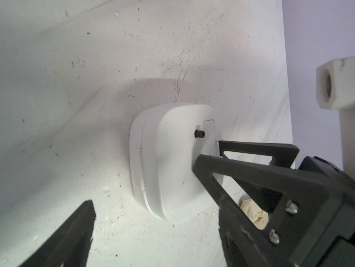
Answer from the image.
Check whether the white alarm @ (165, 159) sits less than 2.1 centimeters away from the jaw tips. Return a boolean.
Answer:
false
